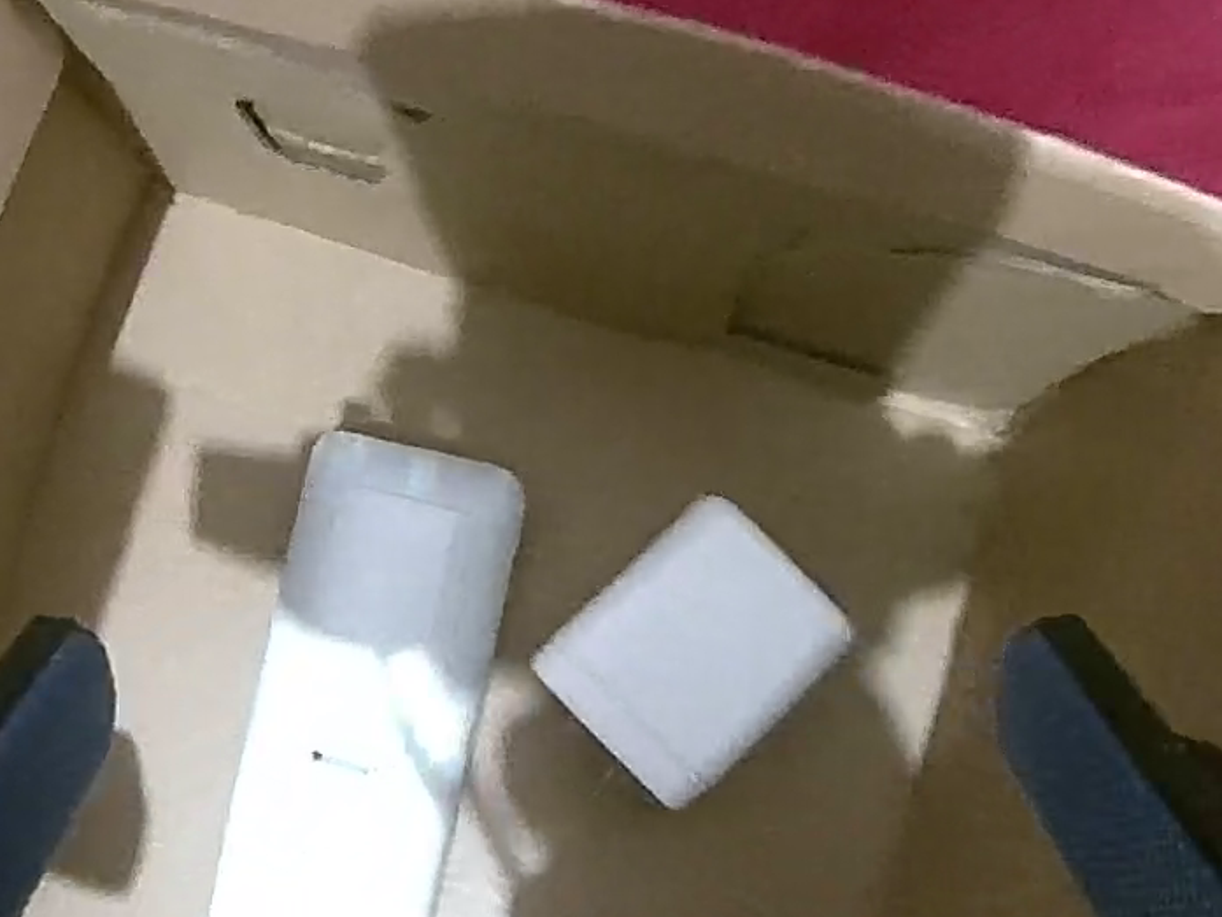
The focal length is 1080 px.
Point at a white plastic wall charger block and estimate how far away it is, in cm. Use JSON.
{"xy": [693, 653], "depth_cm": 19.3}
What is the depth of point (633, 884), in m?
0.205
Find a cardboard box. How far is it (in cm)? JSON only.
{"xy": [158, 195], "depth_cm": 24.7}
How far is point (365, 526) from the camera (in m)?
0.211
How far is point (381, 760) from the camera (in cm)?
19.6
